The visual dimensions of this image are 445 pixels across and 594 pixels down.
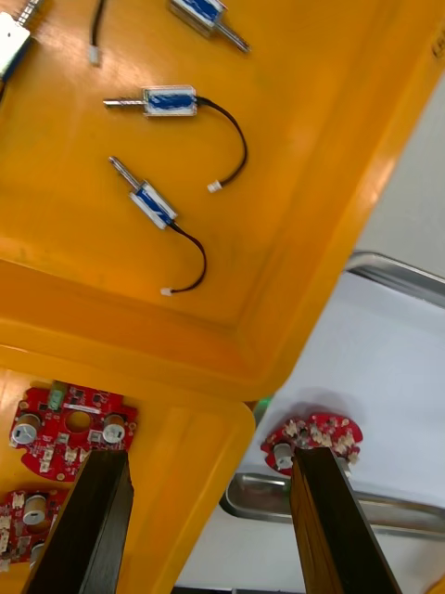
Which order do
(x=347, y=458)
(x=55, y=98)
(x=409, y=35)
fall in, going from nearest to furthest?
(x=409, y=35)
(x=55, y=98)
(x=347, y=458)

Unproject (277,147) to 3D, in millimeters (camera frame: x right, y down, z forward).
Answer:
(43, -95, 245)

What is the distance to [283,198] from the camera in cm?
25.8

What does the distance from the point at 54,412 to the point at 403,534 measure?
14.61 inches

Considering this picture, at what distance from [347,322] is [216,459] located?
152 mm

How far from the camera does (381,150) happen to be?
0.191 m

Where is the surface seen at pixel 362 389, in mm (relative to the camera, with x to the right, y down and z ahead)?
(137, 93, 333)

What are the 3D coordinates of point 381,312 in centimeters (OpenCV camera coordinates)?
(14.2, 2.1, 30.7)

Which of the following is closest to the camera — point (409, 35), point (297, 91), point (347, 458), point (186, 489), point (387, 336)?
point (409, 35)

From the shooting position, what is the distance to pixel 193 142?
0.772ft

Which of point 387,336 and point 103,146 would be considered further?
point 387,336

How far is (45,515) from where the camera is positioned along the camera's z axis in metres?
0.300

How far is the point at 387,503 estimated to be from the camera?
388 millimetres

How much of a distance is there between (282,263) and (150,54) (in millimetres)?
152

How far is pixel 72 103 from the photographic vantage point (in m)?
0.216

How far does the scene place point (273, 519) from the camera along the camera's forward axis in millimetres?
334

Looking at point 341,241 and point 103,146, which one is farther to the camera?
point 103,146

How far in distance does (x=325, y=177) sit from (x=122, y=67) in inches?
5.52

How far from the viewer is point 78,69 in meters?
0.211

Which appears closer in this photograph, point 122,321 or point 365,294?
point 122,321

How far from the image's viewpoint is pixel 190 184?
244 millimetres

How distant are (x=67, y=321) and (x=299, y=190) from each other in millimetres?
175

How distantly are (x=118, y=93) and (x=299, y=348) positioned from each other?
191 millimetres
